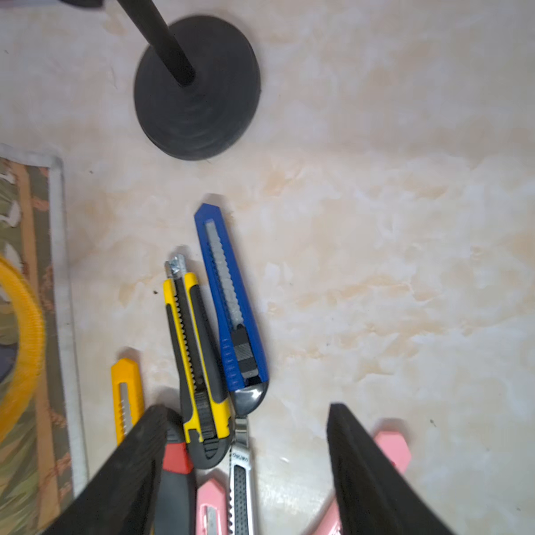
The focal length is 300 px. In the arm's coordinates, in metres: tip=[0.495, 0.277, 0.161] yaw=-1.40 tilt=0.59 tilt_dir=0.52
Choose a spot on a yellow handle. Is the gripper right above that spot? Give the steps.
Yellow handle: pixel (126, 368)
Where the gripper would land: (288, 342)
Gap right in the image ≈ -0.139 m
Gap up in the image ≈ -0.026 m
Image right, in the arm's axes = (cos(yaw), sin(yaw)) = (cos(-1.40), sin(-1.40)) = (0.170, -0.985)
Image up, in the arm's axes = (-sin(yaw), cos(yaw)) = (0.985, 0.170)
Move = gap right · image right + gap up · image up = -0.139 · (0.170, -0.985) + (-0.026) · (0.985, 0.170) = (-0.049, 0.132) m
Goal = tip + move = (0.495, 0.277) + (-0.049, 0.132) = (0.446, 0.409) m
Distance to move = √((-0.049)² + 0.132²) = 0.141 m
Lined up (within 0.02 m)? 0.141 ≥ 0.02, so no
